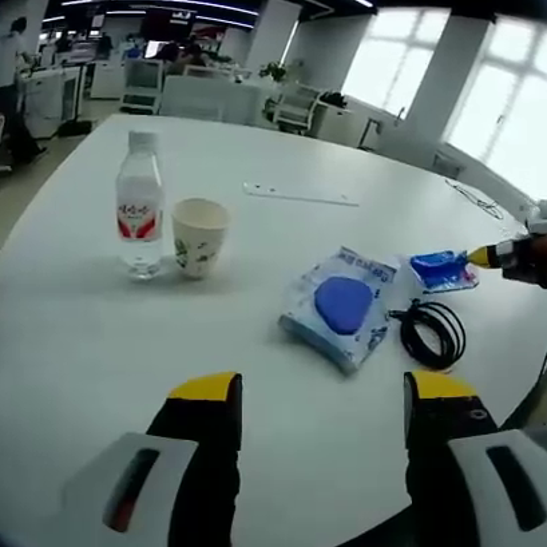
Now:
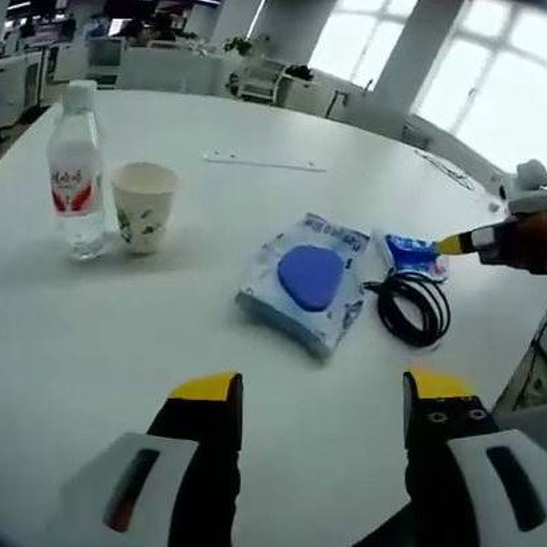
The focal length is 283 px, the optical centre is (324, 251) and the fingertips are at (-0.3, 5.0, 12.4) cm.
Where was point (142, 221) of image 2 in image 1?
[198, 251]
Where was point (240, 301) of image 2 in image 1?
[281, 323]
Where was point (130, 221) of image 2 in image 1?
[187, 250]
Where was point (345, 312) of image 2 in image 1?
[371, 336]
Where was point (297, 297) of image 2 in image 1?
[331, 322]
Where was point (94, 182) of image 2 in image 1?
[157, 215]
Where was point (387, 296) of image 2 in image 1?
[409, 323]
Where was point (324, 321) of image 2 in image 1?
[352, 343]
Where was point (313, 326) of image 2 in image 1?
[343, 346]
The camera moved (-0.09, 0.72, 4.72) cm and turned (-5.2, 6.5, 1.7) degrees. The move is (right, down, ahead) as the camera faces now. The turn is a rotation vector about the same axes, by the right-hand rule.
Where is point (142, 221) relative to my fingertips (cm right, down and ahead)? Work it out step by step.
In image 1: (198, 251)
Lens distortion: too large to triangulate
Estimated depth: about 23.0 cm
Right of the camera: about -17.4 cm
Down from the camera: about -2.9 cm
From the fingertips = (right, down, depth) - fingertips = (-17.4, -2.9, 23.0) - (-0.3, 5.0, 12.4) = (-17.1, -7.9, 10.6) cm
Between the fingers? no
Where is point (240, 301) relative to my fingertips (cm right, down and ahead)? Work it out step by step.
In image 1: (281, 323)
Lens distortion: too large to triangulate
Estimated depth: about 24.7 cm
Right of the camera: about -7.7 cm
Down from the camera: about 4.5 cm
From the fingertips = (right, down, depth) - fingertips = (-7.7, 4.5, 24.7) - (-0.3, 5.0, 12.4) = (-7.4, -0.5, 12.3) cm
Between the fingers? no
